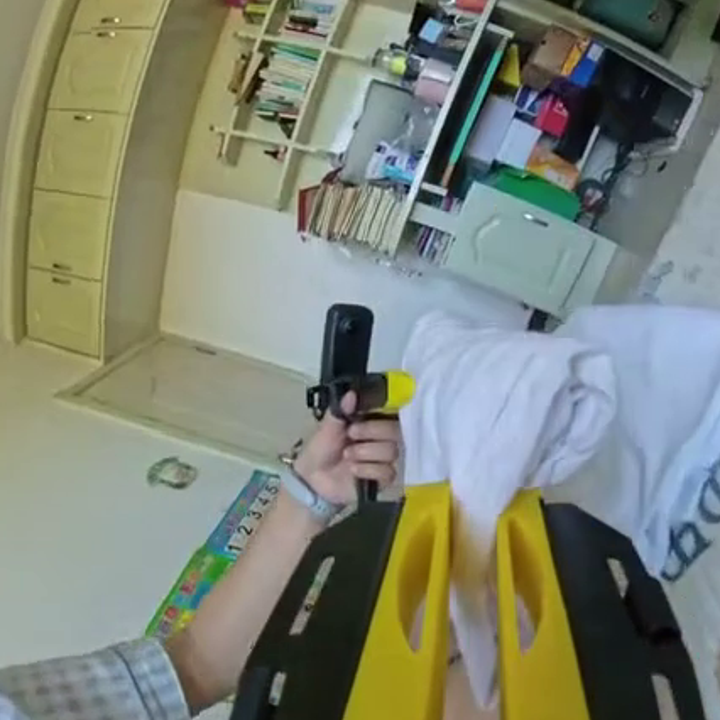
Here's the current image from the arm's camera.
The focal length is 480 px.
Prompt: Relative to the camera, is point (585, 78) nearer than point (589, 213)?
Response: yep

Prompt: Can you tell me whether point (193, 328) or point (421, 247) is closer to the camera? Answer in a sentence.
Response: Point (421, 247) sits closer.

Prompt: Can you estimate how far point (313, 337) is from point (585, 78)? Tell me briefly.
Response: Straight line: 173 cm.

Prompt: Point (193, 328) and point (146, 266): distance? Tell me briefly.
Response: Straight line: 45 cm.

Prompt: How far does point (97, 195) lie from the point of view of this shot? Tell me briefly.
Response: 203 cm from the camera.

